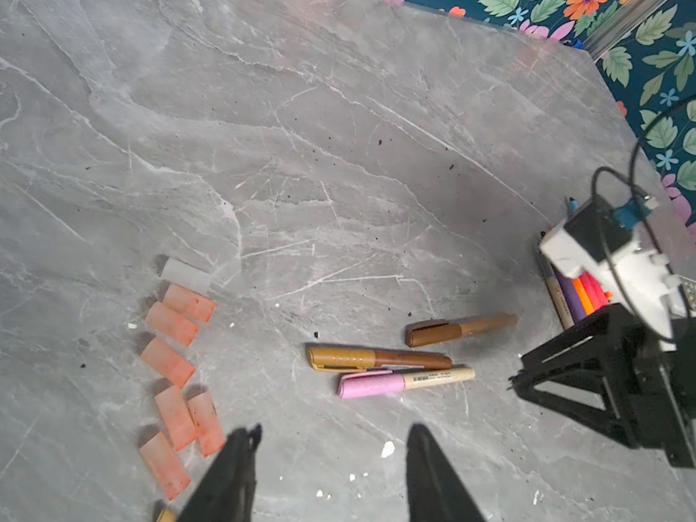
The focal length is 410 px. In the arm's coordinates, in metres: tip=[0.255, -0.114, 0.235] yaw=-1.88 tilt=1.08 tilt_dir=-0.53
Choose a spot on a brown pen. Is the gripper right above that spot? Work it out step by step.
Brown pen: pixel (437, 330)
Spot straight below the gripper: (195, 483)
Error right in the image ≈ 0.194 m
Error up in the image ≈ 0.111 m
Image right, in the arm's axes = (cos(yaw), sin(yaw)) = (cos(-1.88), sin(-1.88)) = (-0.304, -0.953)
Image up, in the arm's axes = (-sin(yaw), cos(yaw)) = (0.953, -0.304)
Move = error right × image right + error up × image up = 0.194 × (-0.304, -0.953) + 0.111 × (0.953, -0.304) = (0.047, -0.219) m
New position = tip + move = (0.255, -0.114) + (0.047, -0.219) = (0.302, -0.333) m
Distance to move = √(0.047² + (-0.219)²) = 0.224 m
Lined up (within 0.02 m)? 0.224 ≥ 0.02, so no
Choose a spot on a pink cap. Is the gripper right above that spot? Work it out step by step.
Pink cap: pixel (375, 382)
Spot straight below the gripper: (195, 483)
Error right in the image ≈ 0.127 m
Error up in the image ≈ 0.065 m
Image right, in the arm's axes = (cos(yaw), sin(yaw)) = (cos(-1.88), sin(-1.88)) = (-0.304, -0.953)
Image up, in the arm's axes = (-sin(yaw), cos(yaw)) = (0.953, -0.304)
Move = error right × image right + error up × image up = 0.127 × (-0.304, -0.953) + 0.065 × (0.953, -0.304) = (0.023, -0.141) m
New position = tip + move = (0.255, -0.114) + (0.023, -0.141) = (0.278, -0.255) m
Distance to move = √(0.023² + (-0.141)²) = 0.143 m
Lined up (within 0.02 m)? 0.143 ≥ 0.02, so no
